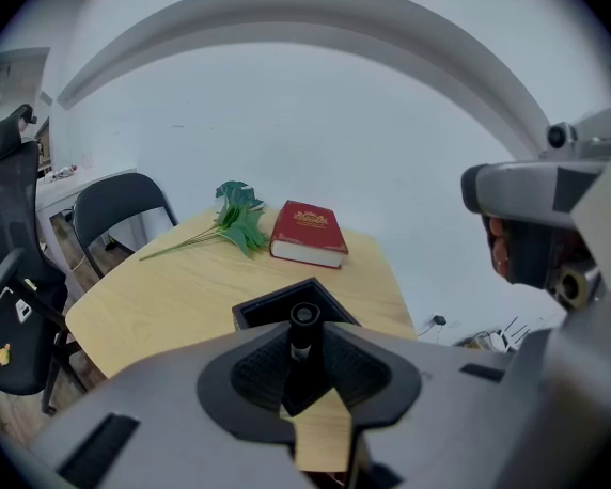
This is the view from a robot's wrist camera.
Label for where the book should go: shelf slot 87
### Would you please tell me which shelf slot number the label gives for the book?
Shelf slot 87

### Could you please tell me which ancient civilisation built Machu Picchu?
The Inca

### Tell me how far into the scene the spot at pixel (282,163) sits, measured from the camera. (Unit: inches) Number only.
20.8

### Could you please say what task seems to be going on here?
A gripper seems to be handling a dark cylindrical object at a black box on the table.

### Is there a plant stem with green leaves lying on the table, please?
Yes, there is.

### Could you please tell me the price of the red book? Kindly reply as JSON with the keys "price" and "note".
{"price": null, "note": "The photo can't show what the book costs."}

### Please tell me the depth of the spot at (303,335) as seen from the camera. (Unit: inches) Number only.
4.0

